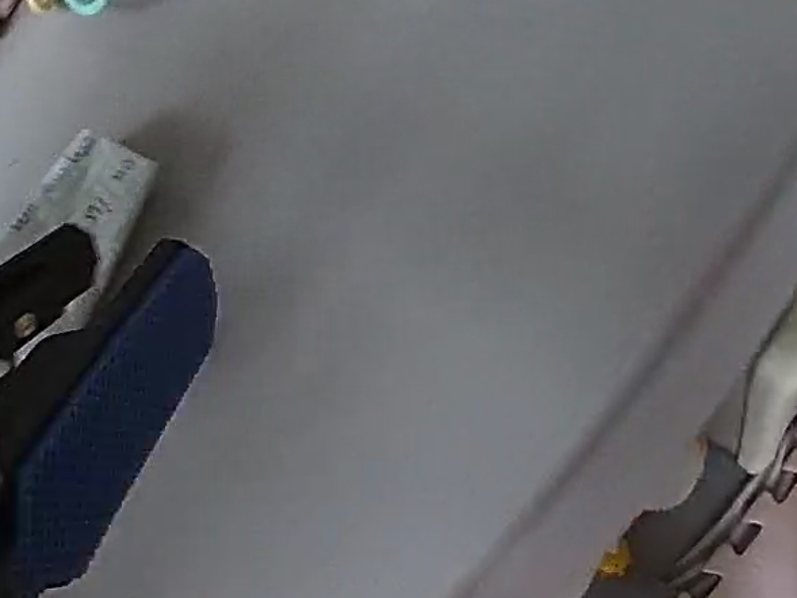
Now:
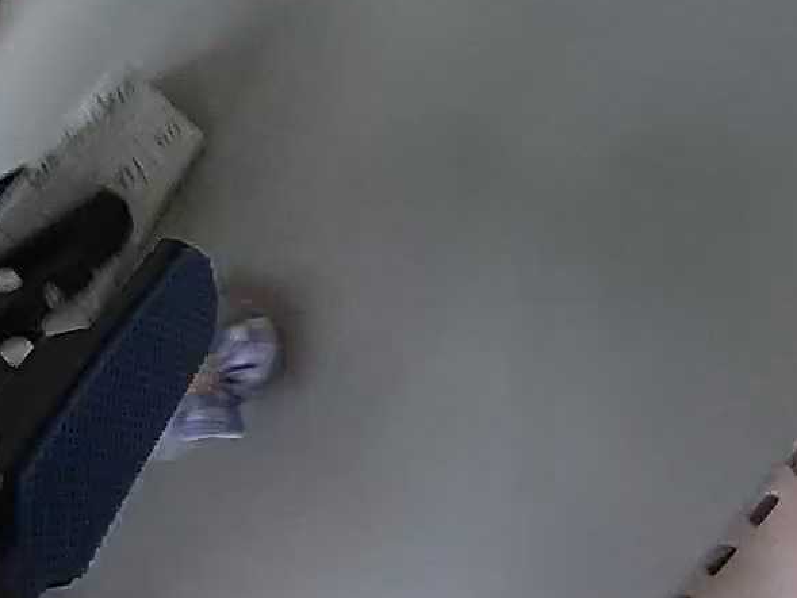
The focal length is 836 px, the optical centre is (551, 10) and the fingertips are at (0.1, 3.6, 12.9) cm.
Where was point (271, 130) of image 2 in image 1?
[221, 170]
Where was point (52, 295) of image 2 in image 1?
[25, 325]
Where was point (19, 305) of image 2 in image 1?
out of view
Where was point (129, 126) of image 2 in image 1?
[91, 171]
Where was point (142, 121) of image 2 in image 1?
[102, 164]
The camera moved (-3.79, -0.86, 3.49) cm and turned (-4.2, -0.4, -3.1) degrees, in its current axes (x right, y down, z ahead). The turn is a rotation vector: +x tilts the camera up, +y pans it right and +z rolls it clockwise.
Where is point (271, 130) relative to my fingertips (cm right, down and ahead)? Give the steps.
Match in image 1: (221, 170)
Lens distortion: too large to triangulate
Depth ~ 21.2 cm
Right of the camera ~ -7.5 cm
Down from the camera ~ 3.2 cm
From the fingertips = (right, down, depth) - fingertips = (-7.5, 3.2, 21.2) - (0.1, 3.6, 12.9) = (-7.6, -0.4, 8.3) cm
Between the fingers? no
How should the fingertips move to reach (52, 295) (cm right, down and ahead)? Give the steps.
Match in image 1: (25, 325)
Lens distortion: too large to triangulate
Depth ~ 14.9 cm
Right of the camera ~ -10.8 cm
Down from the camera ~ 6.2 cm
From the fingertips = (right, down, depth) - fingertips = (-10.8, 6.2, 14.9) - (0.1, 3.6, 12.9) = (-10.9, 2.6, 2.0) cm
Between the fingers? no
